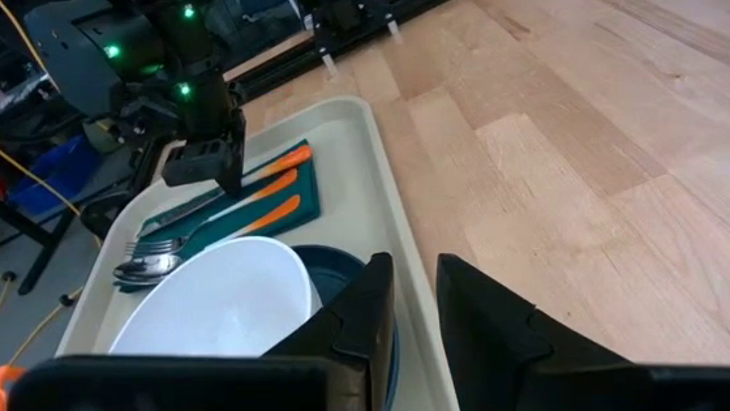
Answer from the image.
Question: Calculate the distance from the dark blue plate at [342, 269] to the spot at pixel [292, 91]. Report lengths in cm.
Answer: 38.7 cm

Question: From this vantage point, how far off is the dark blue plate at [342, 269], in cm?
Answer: 31.1 cm

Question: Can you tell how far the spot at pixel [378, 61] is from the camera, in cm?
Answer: 57.8 cm

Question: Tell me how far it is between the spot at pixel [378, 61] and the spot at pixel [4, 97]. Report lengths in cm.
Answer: 207.2 cm

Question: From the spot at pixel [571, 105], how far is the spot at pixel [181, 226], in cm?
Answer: 41.8 cm

